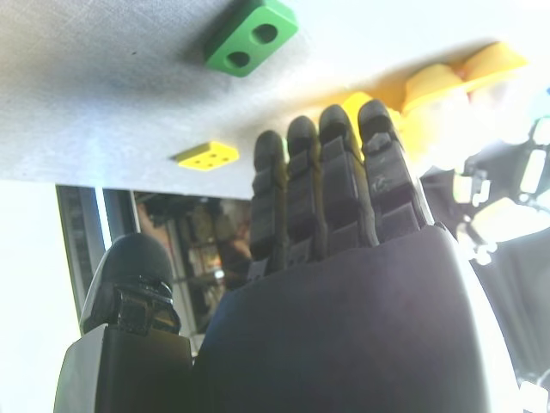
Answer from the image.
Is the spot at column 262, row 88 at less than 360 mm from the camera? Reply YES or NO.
YES
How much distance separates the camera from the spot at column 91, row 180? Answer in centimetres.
Approximately 24.8 cm
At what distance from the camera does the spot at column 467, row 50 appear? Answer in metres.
Approximately 0.186 m
